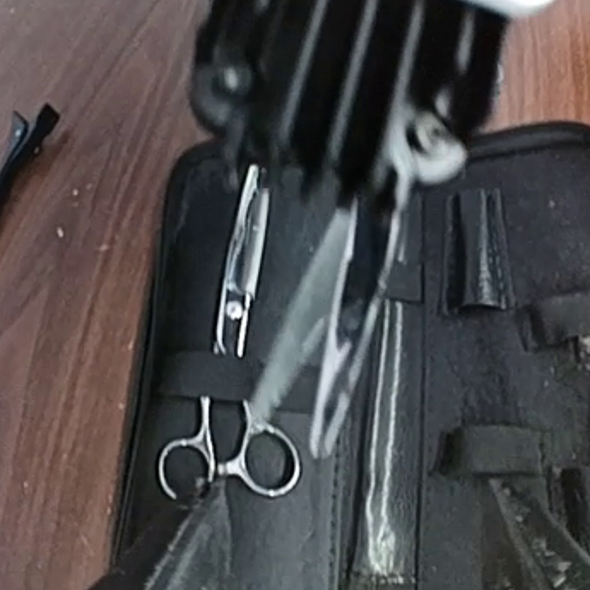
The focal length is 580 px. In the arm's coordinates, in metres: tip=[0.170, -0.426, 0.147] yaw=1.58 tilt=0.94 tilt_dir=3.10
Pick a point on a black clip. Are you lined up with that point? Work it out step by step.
Black clip: at (24, 139)
Going straight down, the gripper lands at: (328, 509)
Error right in the image ~ -0.159 m
Error up in the image ~ 0.156 m
Image right, in the arm's axes = (cos(yaw), sin(yaw)) = (cos(1.58), sin(1.58)) = (-0.009, 1.000)
Image up, in the arm's axes = (-sin(yaw), cos(yaw)) = (-1.000, -0.009)
Move = error right * image right + error up * image up = -0.159 * (-0.009, 1.000) + 0.156 * (-1.000, -0.009) = (-0.155, -0.160) m
New position = tip + move = (0.170, -0.426) + (-0.155, -0.160) = (0.015, -0.586) m
Distance to move = sqrt((-0.155)**2 + (-0.160)**2) = 0.223 m
Lined up (within 0.02 m)? 0.223 >= 0.02, so no
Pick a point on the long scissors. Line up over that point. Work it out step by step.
Long scissors: at (253, 207)
Going straight down, the gripper lands at: (328, 509)
Error right in the image ~ -0.037 m
Error up in the image ~ 0.127 m
Image right, in the arm's axes = (cos(yaw), sin(yaw)) = (cos(1.58), sin(1.58)) = (-0.009, 1.000)
Image up, in the arm's axes = (-sin(yaw), cos(yaw)) = (-1.000, -0.009)
Move = error right * image right + error up * image up = -0.037 * (-0.009, 1.000) + 0.127 * (-1.000, -0.009) = (-0.127, -0.038) m
New position = tip + move = (0.170, -0.426) + (-0.127, -0.038) = (0.043, -0.464) m
Distance to move = sqrt((-0.127)**2 + (-0.038)**2) = 0.133 m
Lined up to begin with (within 0.02 m)? 0.133 >= 0.02, so no
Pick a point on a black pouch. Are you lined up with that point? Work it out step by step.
Black pouch: at (496, 469)
Going straight down, the gripper lands at: (328, 509)
Error right in the image ~ 0.057 m
Error up in the image ~ 0.012 m
Image right, in the arm's axes = (cos(yaw), sin(yaw)) = (cos(1.58), sin(1.58)) = (-0.009, 1.000)
Image up, in the arm's axes = (-sin(yaw), cos(yaw)) = (-1.000, -0.009)
Move = error right * image right + error up * image up = 0.057 * (-0.009, 1.000) + 0.012 * (-1.000, -0.009) = (-0.013, 0.057) m
New position = tip + move = (0.170, -0.426) + (-0.013, 0.057) = (0.157, -0.369) m
Distance to move = sqrt((-0.013)**2 + 0.057**2) = 0.058 m
Lined up (within 0.02 m)? 0.058 >= 0.02, so no
